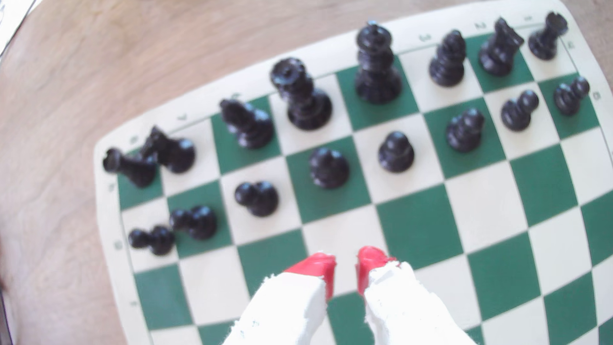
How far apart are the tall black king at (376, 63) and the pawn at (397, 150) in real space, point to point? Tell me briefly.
approx 4.3 cm
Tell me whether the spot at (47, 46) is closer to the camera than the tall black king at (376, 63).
Nope.
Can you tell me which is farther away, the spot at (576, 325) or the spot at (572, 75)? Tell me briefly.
The spot at (572, 75).
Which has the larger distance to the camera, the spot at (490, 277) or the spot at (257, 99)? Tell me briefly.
The spot at (257, 99), by depth.
